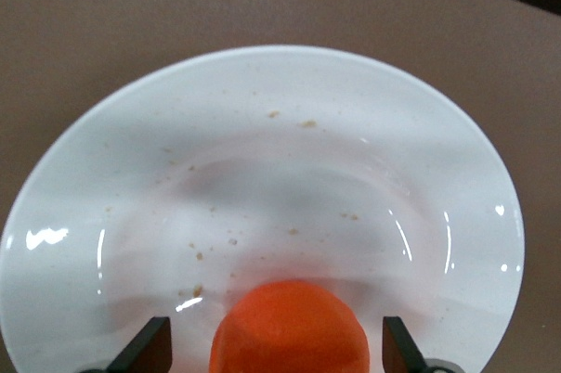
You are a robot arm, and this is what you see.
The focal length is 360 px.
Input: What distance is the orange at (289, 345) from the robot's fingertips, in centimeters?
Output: It's 2.4 cm.
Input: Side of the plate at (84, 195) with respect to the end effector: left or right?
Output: Going by the photo, left.
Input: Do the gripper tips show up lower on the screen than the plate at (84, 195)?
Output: Yes.
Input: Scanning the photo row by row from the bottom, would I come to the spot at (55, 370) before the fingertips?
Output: Yes.
